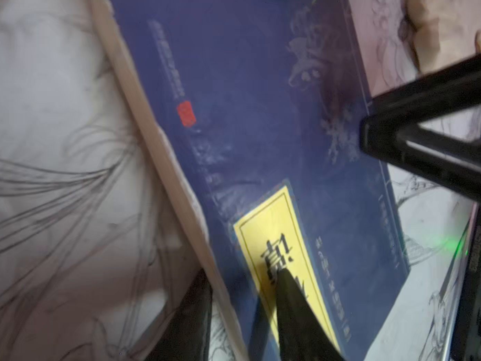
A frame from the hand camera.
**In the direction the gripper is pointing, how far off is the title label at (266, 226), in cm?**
0.8 centimeters.

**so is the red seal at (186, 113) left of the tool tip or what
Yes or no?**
Yes.

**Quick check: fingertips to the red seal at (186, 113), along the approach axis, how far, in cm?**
1.2 centimeters.

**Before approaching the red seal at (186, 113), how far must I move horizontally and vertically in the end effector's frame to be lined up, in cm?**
2.0 centimeters to the left, 6.3 centimeters up.

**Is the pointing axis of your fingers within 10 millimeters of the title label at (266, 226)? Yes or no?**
No.

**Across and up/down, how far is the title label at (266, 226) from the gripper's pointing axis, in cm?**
0.8 centimeters to the right, 2.0 centimeters up.

